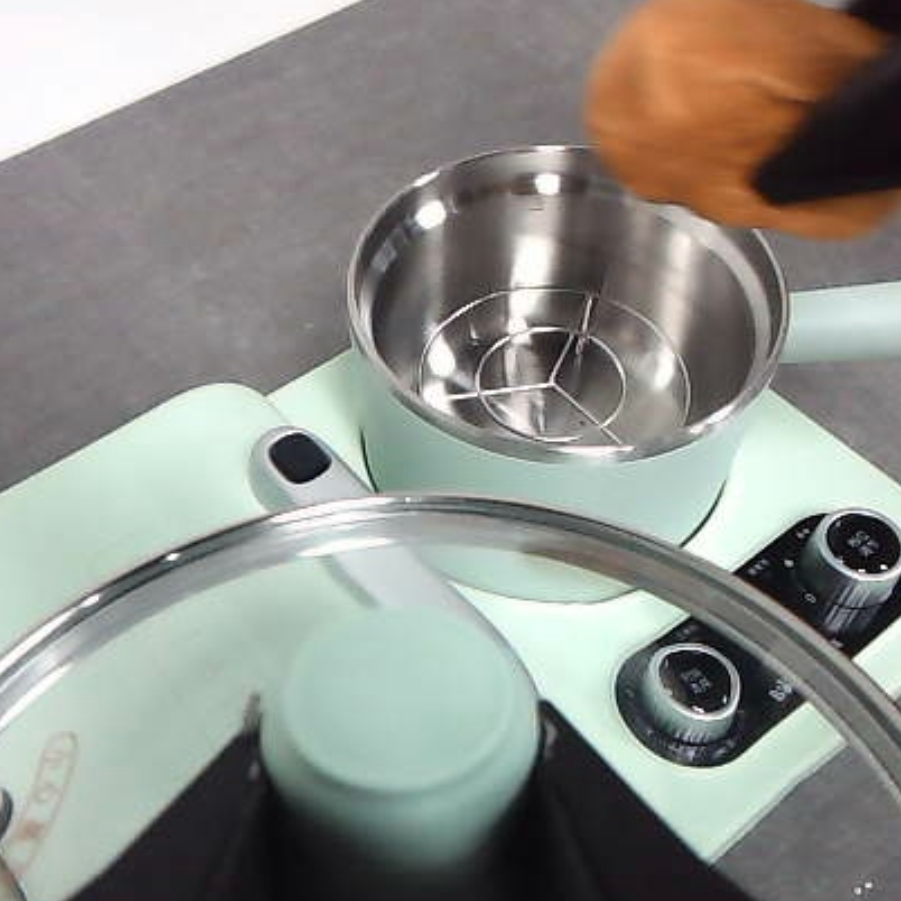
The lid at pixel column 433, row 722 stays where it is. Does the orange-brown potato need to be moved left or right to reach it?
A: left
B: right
A
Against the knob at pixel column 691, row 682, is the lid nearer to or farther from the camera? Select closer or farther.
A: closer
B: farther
A
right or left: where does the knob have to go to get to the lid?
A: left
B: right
A
